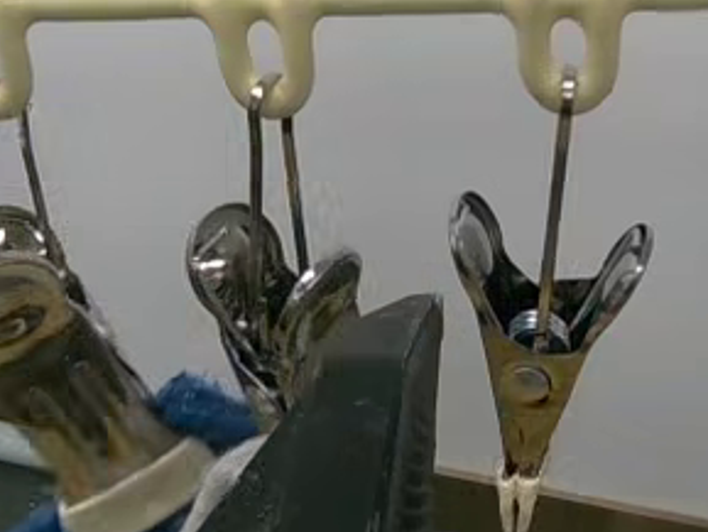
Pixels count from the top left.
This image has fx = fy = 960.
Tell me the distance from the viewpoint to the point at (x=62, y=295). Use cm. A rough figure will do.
About 15 cm
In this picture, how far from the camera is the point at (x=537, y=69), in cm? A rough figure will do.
About 17 cm
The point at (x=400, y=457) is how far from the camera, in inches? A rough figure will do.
About 3 in
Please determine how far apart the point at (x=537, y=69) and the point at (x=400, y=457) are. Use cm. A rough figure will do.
About 12 cm
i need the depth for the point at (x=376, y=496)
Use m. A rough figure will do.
About 0.07 m
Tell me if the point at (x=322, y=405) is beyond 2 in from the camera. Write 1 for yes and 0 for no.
1
